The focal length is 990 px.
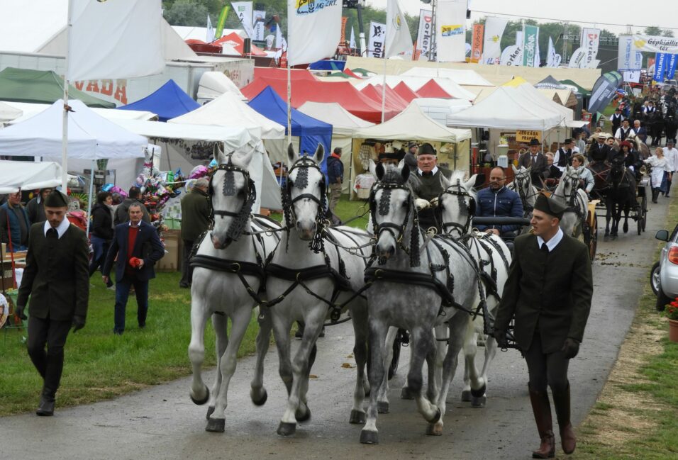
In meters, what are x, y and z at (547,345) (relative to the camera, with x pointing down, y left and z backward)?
(0.85, -1.53, -7.28)

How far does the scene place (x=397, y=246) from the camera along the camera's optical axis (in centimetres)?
786

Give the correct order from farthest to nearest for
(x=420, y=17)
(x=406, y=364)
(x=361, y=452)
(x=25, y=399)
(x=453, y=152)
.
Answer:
1. (x=420, y=17)
2. (x=453, y=152)
3. (x=406, y=364)
4. (x=25, y=399)
5. (x=361, y=452)

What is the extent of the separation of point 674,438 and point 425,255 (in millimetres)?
2616

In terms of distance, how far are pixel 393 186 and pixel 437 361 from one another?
2.00 m

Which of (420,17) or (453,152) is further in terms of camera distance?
(420,17)

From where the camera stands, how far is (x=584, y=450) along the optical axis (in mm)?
7805

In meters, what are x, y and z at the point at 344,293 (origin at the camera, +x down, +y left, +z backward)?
(0.57, -0.05, -8.88)

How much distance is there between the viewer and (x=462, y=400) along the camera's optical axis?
982 cm

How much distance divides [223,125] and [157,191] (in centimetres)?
518

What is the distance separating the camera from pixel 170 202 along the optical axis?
18891 mm

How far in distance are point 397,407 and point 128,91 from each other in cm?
2409

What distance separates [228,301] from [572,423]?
10.7ft

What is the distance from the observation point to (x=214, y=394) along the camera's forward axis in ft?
28.3

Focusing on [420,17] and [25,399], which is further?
[420,17]

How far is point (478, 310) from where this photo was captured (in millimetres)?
9297

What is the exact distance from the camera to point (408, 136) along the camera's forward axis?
29.3 m

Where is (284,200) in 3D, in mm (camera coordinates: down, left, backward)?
(-241, 449, -8195)

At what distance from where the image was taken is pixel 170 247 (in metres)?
18.2

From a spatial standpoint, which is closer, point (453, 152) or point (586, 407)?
point (586, 407)

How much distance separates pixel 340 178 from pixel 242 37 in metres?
46.7

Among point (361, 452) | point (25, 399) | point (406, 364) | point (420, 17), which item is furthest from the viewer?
point (420, 17)

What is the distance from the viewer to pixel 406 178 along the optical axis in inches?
312
